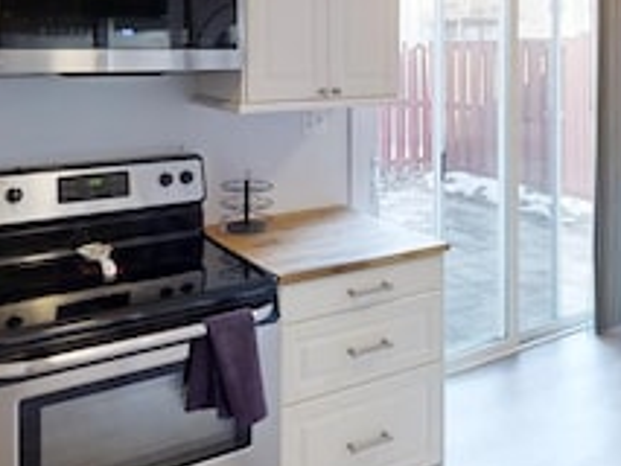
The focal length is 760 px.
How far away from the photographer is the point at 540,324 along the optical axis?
166 inches

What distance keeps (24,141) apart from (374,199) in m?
1.51

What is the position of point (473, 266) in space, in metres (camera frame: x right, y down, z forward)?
(0.86, 0.16, 4.02)

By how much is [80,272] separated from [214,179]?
671 millimetres

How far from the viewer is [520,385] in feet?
12.0

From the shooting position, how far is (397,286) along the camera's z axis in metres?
2.54

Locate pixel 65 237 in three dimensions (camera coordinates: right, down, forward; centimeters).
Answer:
(-79, 0, 249)

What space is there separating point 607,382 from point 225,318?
7.52 ft

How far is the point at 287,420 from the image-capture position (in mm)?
2386

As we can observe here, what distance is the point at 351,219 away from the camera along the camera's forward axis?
296 centimetres

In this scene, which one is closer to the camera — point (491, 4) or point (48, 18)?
point (48, 18)

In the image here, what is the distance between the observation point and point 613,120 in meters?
4.04

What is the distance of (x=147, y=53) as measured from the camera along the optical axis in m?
2.20

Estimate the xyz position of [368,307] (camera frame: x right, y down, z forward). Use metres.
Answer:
(0.19, 0.23, 2.49)

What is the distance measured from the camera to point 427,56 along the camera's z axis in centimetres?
359

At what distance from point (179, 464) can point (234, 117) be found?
1.26 metres

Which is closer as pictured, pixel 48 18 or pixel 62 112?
pixel 48 18

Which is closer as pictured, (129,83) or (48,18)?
(48,18)

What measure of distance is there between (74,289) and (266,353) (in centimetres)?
58

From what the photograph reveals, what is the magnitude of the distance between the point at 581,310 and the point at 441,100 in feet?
5.19

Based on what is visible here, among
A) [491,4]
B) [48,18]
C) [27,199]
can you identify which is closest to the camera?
[48,18]

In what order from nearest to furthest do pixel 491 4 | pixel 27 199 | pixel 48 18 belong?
pixel 48 18, pixel 27 199, pixel 491 4

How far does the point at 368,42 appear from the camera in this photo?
270 cm
